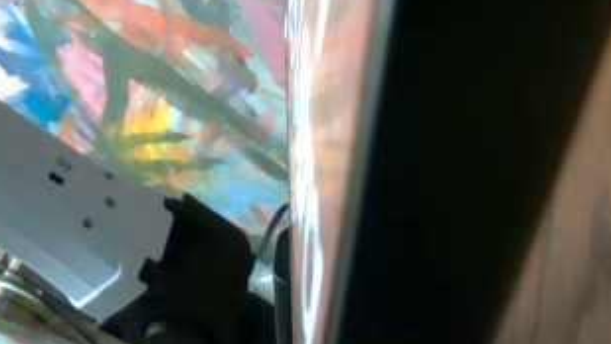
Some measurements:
Operator: Of point (218, 204) and point (42, 70), is the latter farther from the camera? Write 1 for yes and 0 for no.
Robot: 0
Operator: Of point (86, 107) and point (125, 259), is the latter farther from the camera? Write 1 for yes and 0 for no.
Robot: 0
Operator: Of point (145, 248) and point (6, 16), is the latter farther from the camera? Write 1 for yes and 0 for no.
Robot: 1
Operator: What is the distance between the camera and point (165, 111)? Give it in centimeters.
Robot: roughly 117 centimetres
